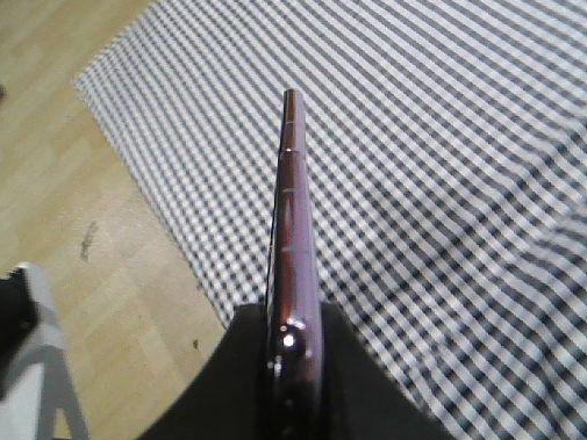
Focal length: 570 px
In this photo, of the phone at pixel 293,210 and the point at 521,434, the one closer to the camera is the phone at pixel 293,210.
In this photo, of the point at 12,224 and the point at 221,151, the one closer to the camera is the point at 221,151.
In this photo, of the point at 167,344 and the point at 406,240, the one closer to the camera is the point at 406,240.
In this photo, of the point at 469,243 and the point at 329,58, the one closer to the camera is the point at 469,243.
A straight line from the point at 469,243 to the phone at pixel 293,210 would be 57.0 cm long.
